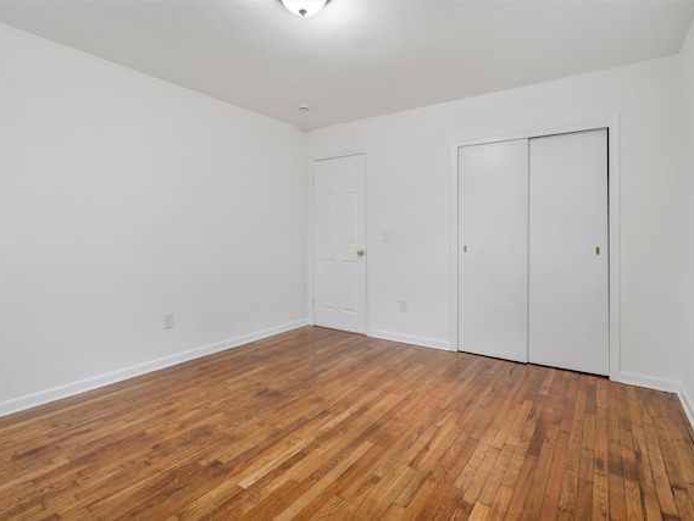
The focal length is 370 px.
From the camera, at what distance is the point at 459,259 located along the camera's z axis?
12.1 feet

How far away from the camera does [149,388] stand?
2.81 metres

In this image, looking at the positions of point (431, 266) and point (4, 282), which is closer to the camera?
point (4, 282)

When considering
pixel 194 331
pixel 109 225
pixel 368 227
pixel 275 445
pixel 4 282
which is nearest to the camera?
pixel 275 445

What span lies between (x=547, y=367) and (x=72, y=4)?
13.8 feet

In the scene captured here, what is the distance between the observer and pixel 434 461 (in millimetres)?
1890

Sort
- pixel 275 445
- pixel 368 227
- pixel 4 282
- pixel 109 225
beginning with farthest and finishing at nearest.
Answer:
1. pixel 368 227
2. pixel 109 225
3. pixel 4 282
4. pixel 275 445

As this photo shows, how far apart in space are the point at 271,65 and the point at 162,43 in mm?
750

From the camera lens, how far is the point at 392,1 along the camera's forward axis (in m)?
2.11

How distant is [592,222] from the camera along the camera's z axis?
3.03 m

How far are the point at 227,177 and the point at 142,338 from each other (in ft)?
5.62

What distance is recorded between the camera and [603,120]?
2954mm

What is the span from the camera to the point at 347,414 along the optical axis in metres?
2.40

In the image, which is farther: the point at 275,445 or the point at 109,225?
the point at 109,225

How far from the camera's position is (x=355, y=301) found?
441cm

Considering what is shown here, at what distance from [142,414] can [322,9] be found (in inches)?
107

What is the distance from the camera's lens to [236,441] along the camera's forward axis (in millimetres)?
2089

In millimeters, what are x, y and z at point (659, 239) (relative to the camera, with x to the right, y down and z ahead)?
(2327, -154, 2789)

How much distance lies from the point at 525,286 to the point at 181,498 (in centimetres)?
297

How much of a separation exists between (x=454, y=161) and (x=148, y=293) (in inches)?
119

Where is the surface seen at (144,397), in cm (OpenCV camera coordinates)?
(-144, 97, 266)

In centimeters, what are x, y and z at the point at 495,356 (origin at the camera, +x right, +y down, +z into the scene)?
(139, 90, 350)
